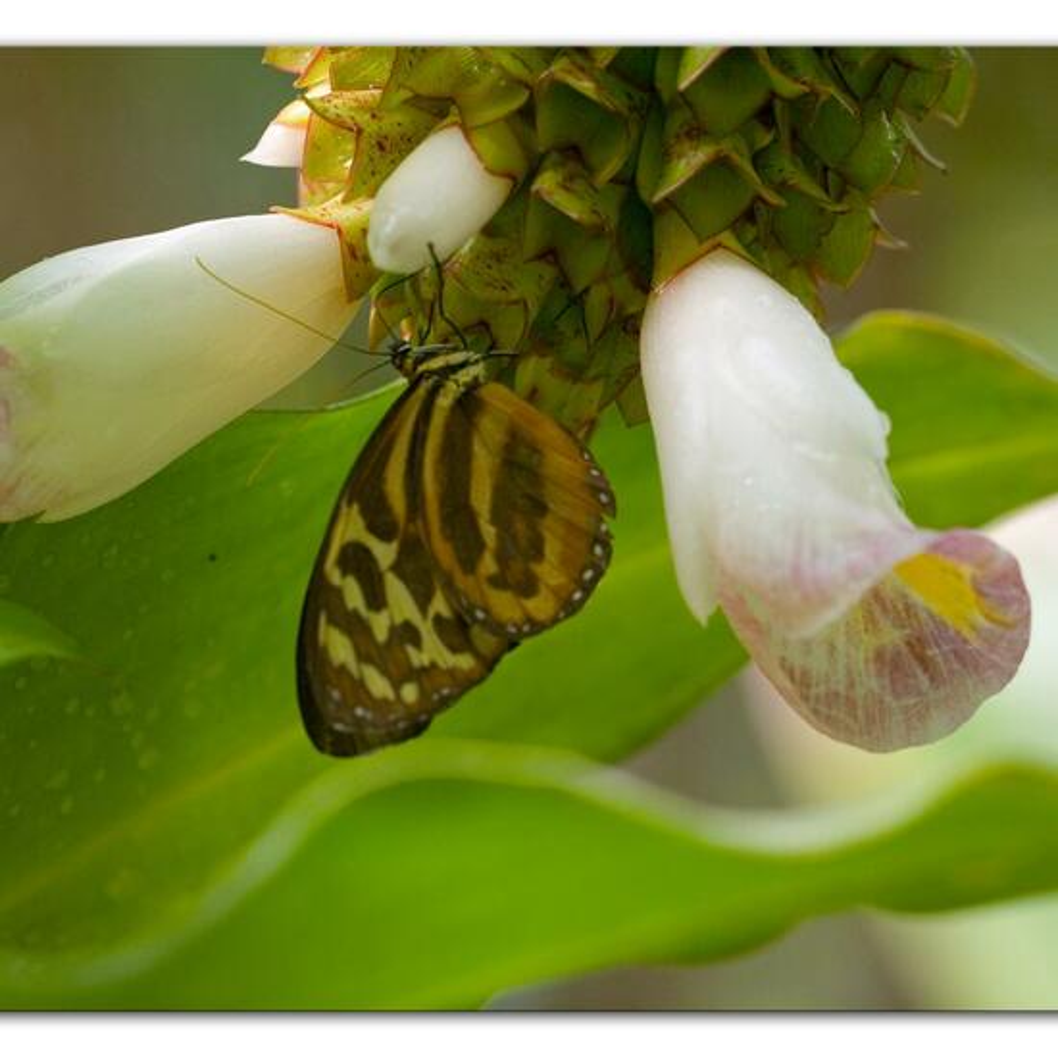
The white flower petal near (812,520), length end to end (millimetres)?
roughly 50 millimetres
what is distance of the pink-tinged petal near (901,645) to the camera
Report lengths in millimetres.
roughly 287 millimetres
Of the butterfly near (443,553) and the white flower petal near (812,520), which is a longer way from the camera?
the butterfly
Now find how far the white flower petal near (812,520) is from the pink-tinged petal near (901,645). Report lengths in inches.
roughly 0.7 inches
